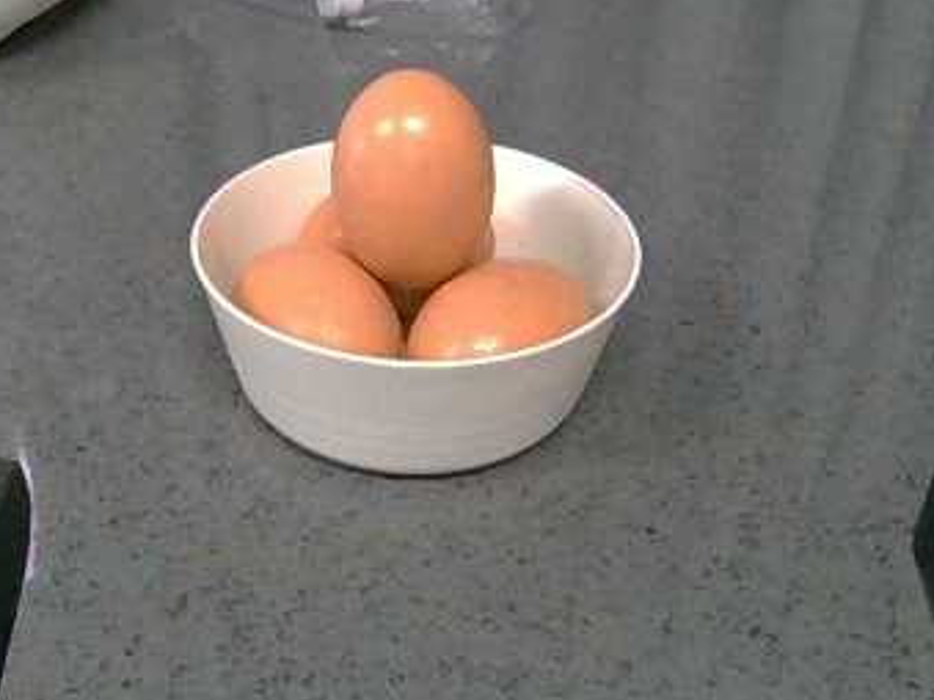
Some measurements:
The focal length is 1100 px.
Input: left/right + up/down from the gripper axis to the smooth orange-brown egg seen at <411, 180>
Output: It's 0.1 in right and 2.1 in down.
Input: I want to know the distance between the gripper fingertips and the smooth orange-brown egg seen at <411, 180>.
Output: 7.0 in in a straight line.
